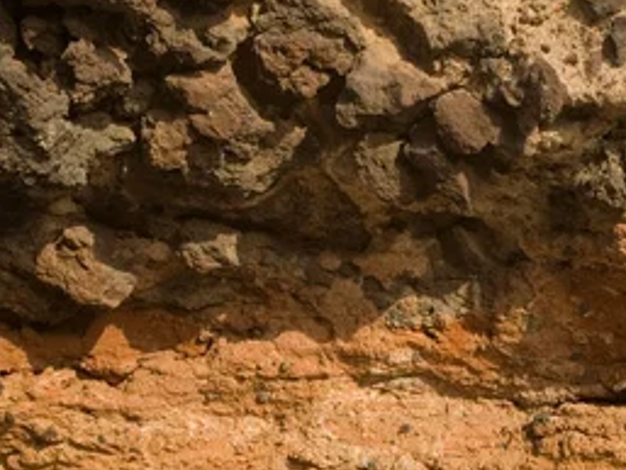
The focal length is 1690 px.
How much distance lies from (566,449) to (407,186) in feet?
2.02

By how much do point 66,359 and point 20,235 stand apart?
319 mm

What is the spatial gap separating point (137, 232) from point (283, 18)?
1.82 ft

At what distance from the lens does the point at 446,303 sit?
308 centimetres

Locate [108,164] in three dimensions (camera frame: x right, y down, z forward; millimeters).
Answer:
(-347, -120, 2888)

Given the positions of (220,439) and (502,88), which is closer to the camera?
(502,88)

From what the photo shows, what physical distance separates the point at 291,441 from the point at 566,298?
60cm

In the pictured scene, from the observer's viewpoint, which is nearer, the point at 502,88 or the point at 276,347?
the point at 502,88

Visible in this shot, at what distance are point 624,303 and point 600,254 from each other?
14cm

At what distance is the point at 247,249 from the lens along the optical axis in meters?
3.06

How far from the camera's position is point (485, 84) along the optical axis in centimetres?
271

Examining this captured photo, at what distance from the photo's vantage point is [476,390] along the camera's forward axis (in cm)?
316

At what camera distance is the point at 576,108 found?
2661 millimetres

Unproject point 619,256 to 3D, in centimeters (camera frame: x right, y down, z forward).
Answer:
(52, 4, 285)

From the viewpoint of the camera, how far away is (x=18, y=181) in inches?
110

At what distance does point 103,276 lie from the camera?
9.85 ft

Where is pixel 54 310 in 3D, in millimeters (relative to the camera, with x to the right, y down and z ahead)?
(-476, 139, 3139)

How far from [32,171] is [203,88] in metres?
0.31

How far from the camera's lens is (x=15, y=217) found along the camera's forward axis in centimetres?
300

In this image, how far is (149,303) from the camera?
10.4 feet
